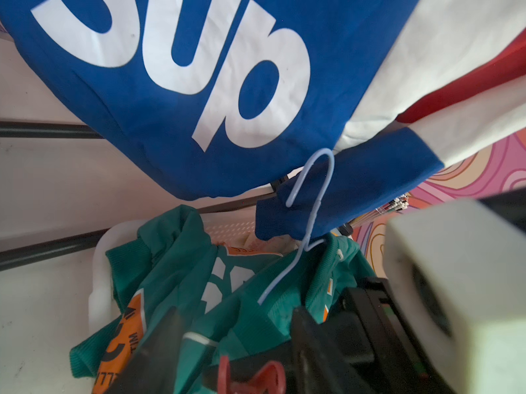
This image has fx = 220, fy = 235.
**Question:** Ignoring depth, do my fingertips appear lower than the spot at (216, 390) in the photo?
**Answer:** no

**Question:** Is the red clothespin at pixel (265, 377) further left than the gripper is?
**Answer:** no

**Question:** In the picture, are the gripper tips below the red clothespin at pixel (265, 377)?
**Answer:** no

